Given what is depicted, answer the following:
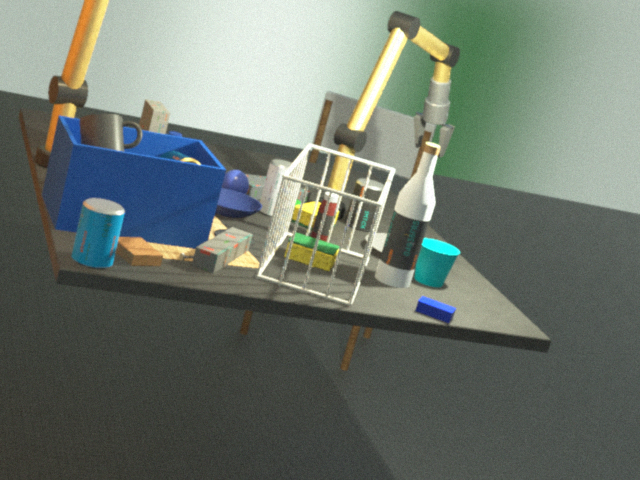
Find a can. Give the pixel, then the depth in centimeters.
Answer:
(97, 233), 211.5 centimeters

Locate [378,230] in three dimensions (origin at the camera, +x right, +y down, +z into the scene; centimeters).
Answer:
(14.0, -2.3, 288.4)

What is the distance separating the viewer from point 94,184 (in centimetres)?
227.3

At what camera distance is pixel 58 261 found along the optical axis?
83.80 inches

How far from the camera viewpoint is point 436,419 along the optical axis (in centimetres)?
401.7

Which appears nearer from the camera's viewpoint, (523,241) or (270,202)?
(270,202)

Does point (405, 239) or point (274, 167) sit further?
point (274, 167)

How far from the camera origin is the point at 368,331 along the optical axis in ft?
14.96

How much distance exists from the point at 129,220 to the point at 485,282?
84.3cm

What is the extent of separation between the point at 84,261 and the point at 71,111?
1.971 feet

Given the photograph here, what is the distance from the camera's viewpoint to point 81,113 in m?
6.71

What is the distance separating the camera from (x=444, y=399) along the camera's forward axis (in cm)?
419.9

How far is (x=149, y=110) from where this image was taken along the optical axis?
2.72 metres

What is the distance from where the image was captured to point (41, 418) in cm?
330.8

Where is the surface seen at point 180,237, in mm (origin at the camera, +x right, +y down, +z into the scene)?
(-273, -5, 2370)

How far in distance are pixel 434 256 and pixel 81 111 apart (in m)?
4.56

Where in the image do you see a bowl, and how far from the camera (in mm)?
(236, 204), 2731 mm

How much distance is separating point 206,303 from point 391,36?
946mm

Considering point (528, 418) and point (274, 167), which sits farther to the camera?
point (528, 418)
